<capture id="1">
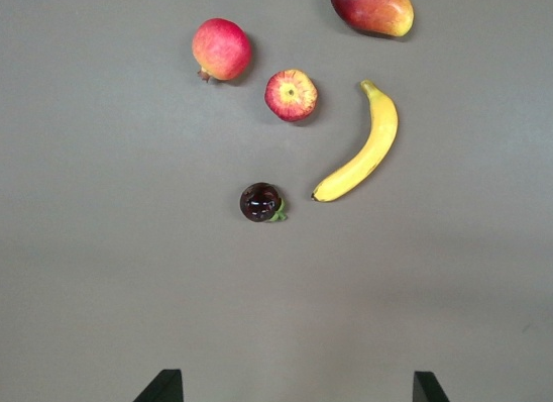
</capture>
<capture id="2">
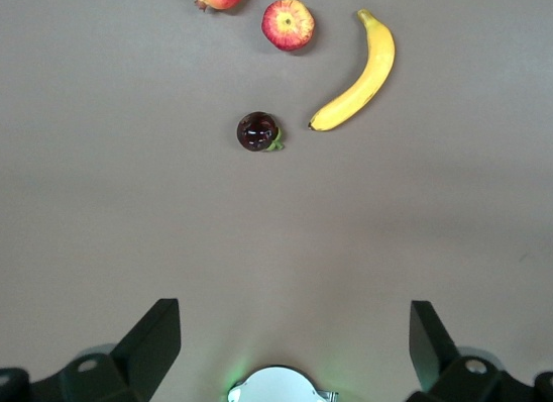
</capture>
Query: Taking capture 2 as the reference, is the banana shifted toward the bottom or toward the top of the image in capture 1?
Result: toward the bottom
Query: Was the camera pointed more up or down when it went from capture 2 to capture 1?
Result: up
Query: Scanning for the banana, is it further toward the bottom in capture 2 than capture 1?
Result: no
